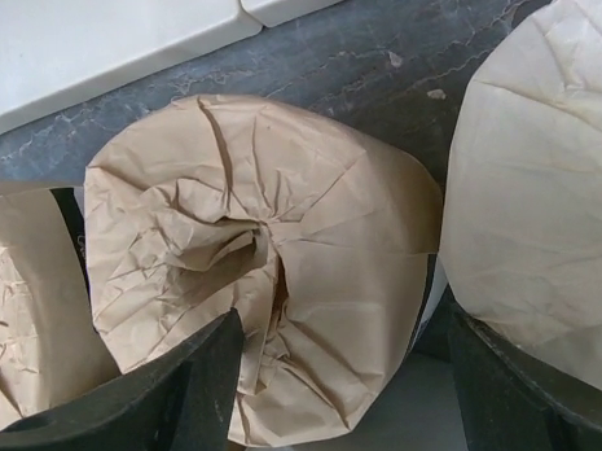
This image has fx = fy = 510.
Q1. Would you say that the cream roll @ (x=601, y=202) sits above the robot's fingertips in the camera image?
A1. yes

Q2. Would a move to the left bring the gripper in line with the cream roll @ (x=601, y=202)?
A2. no

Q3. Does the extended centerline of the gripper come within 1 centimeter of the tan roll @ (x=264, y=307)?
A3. no

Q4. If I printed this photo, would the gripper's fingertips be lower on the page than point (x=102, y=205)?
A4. yes

